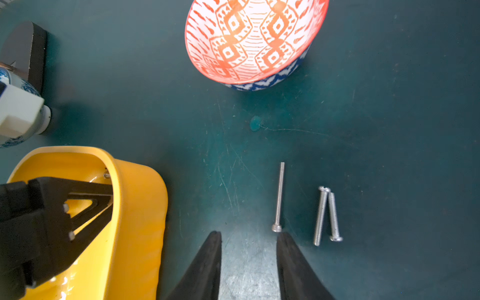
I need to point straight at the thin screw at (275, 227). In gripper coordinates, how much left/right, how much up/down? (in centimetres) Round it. 3 right; 4 down
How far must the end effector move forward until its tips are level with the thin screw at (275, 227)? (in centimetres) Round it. 4
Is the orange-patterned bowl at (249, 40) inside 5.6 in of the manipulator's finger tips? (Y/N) N
